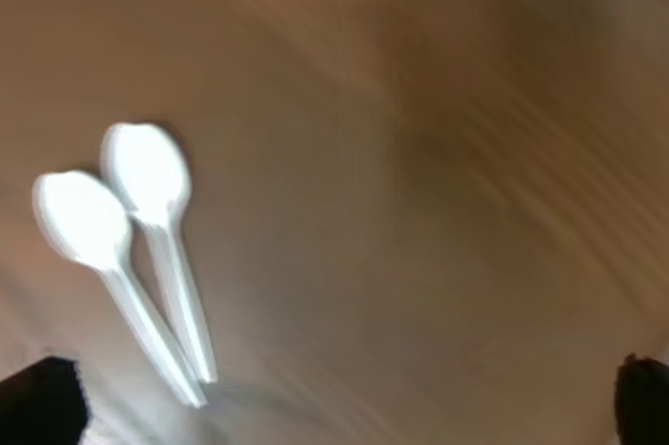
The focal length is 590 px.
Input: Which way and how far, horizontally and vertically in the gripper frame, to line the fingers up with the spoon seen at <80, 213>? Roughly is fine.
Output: Left by 166 millimetres, down by 106 millimetres
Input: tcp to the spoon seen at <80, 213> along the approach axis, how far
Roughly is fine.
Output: 252 millimetres
